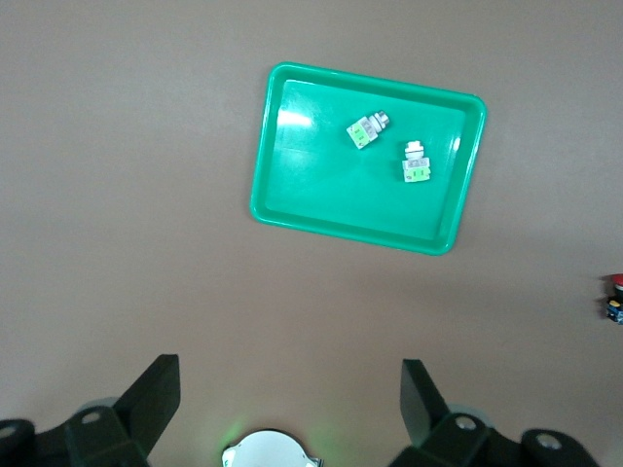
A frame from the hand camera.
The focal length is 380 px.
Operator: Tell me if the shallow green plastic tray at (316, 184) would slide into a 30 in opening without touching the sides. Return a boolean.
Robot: true
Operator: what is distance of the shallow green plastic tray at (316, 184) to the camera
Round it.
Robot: approx. 63 cm
